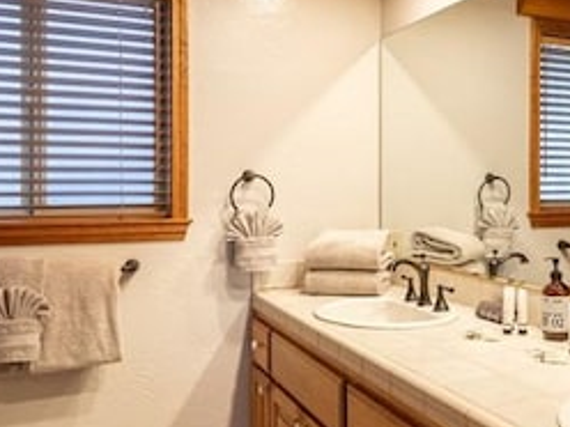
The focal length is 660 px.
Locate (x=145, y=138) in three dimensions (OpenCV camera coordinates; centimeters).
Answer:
(-46, -26, 240)

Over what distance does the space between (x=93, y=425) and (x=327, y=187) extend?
3.82 feet

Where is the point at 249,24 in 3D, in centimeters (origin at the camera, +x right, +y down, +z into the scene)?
(-11, -70, 247)

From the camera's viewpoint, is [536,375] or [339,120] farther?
[339,120]

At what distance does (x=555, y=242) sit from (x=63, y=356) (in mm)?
1541

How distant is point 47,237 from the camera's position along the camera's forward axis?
2263 millimetres

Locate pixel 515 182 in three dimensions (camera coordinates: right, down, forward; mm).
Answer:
(715, -96, 1926)

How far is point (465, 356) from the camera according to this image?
4.74 feet

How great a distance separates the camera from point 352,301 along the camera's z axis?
7.24 feet

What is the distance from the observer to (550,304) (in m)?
1.55

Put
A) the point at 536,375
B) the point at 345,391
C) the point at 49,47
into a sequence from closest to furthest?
the point at 536,375, the point at 345,391, the point at 49,47

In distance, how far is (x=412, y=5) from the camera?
240 cm

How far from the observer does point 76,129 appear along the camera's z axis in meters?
2.32

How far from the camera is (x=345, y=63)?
2.60 metres

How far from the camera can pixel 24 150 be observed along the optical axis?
2.28 metres

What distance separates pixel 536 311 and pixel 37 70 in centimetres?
174

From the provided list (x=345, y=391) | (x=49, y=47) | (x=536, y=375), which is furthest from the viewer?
(x=49, y=47)

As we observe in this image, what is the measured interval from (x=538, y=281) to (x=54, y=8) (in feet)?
5.84

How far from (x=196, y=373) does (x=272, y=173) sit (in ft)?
2.53

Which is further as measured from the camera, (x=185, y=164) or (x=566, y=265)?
(x=185, y=164)

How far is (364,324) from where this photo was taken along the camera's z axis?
1803 mm

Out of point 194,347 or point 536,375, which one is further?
point 194,347

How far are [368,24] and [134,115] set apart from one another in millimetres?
985
